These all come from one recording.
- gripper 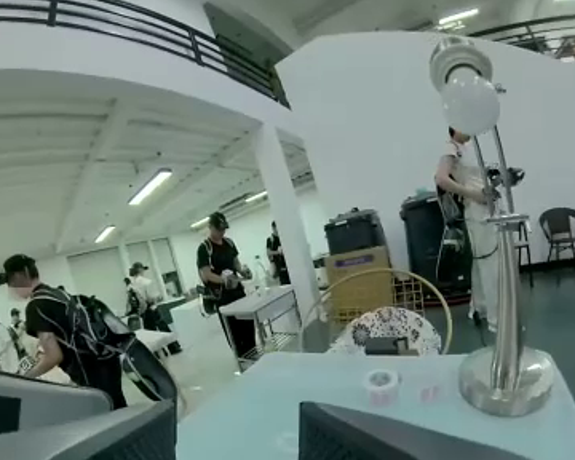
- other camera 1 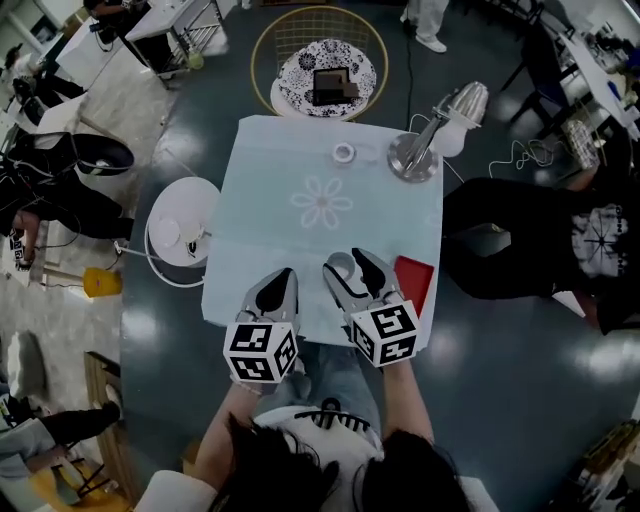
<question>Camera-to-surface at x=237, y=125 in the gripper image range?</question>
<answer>Approximately 2.65 m</answer>
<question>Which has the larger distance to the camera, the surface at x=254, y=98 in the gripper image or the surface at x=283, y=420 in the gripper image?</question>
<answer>The surface at x=254, y=98 in the gripper image</answer>
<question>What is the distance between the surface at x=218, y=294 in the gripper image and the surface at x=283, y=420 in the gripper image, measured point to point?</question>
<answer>Approximately 2.06 m</answer>
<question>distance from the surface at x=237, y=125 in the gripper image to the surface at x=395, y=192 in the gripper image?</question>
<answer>Approximately 1.91 m</answer>
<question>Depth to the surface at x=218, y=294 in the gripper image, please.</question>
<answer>Approximately 2.23 m</answer>
